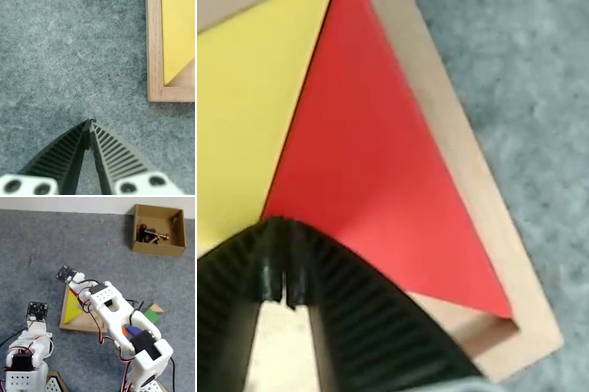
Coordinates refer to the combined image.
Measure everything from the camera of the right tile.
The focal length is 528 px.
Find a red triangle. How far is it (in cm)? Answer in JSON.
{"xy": [382, 167], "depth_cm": 12.3}
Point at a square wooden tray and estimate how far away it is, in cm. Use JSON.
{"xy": [423, 104], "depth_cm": 12.3}
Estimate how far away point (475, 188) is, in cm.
12.8
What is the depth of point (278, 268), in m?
0.11
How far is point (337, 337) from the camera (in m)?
0.09
